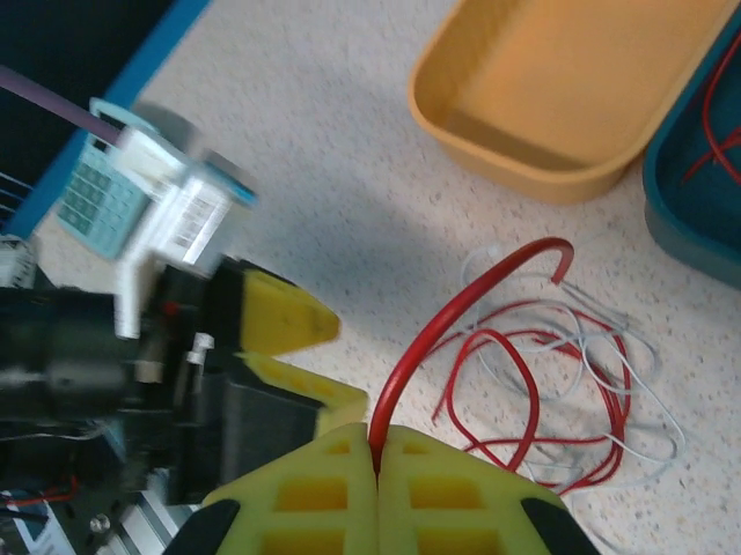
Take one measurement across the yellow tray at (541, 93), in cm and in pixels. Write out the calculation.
Physical size ≈ 15.8 cm
Edges: (409, 101), (673, 101)
Apparent size = 673 - 409 = 264 px
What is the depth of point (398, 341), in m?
0.339
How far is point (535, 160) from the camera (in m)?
0.337
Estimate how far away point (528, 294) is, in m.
0.316
